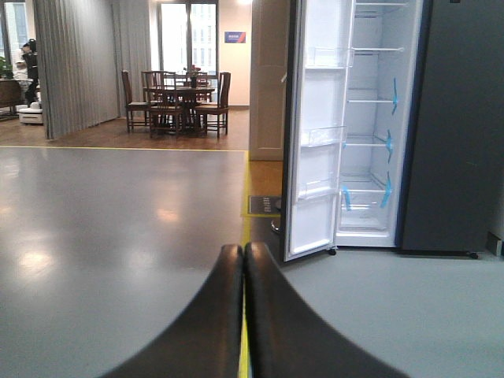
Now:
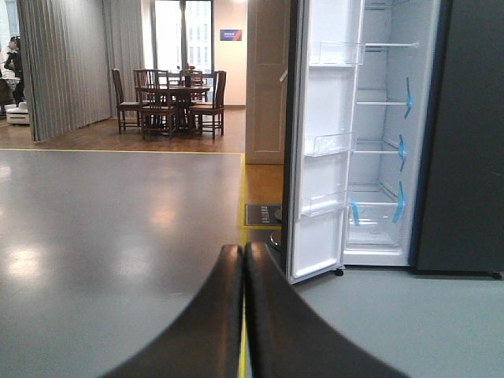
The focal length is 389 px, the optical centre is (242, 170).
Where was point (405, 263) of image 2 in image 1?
[392, 244]
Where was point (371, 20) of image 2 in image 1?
[363, 26]
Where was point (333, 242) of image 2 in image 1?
[326, 223]
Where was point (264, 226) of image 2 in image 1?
[265, 214]
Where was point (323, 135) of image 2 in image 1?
[317, 128]
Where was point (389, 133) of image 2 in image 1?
[379, 128]
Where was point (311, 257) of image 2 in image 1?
[307, 236]
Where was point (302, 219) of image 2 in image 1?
[299, 202]
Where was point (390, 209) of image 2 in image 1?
[379, 196]
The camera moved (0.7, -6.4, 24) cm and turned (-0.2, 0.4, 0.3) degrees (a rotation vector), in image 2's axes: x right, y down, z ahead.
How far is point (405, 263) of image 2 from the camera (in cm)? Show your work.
Match in image 1: (392, 244)
Lens distortion: small
Corrected for the turn = (392, 244) rotated by (0.2, -0.4, -0.3) degrees = (389, 242)
Parallax in y = 242 - 263 = -21 px
Pixels from centre = 242 - 170 = 72 px
Depth = (focal length * move down - pixels from centre * move ahead) / parallax = (389 * (-6.4) - 72 * 24) / (-21) = (-2489.6 - 1728) / (-21) = -4217.6 / (-21) = 200.8 cm
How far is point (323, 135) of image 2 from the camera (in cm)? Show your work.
Match in image 1: (317, 128)
Lens distortion: small
Corrected for the turn = (317, 128) rotated by (0.2, -0.4, -0.3) degrees = (314, 126)
Parallax in x = 314 - 323 = -9 px, too small to triangulate
Estimated depth ~ 170.2 cm
